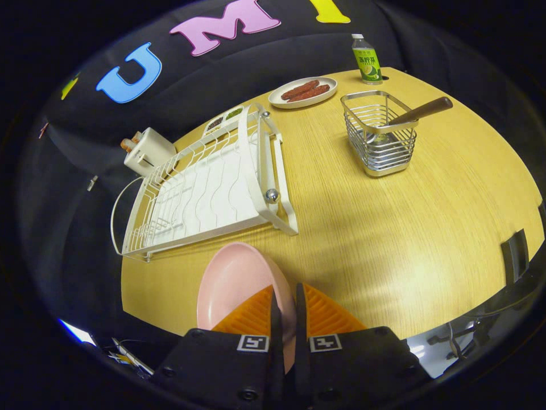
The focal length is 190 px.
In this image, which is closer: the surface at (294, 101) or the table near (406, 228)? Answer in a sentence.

Between the surface at (294, 101) and the table near (406, 228), the one that comes first in depth is the table near (406, 228).

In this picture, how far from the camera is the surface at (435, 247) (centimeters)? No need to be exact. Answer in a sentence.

The distance from the camera to the surface at (435, 247) is 15 centimeters.

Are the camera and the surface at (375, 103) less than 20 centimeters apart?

No

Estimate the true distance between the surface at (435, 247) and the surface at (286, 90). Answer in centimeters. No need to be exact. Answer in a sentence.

A string stretched from the surface at (435, 247) to the surface at (286, 90) would measure 58 centimeters.

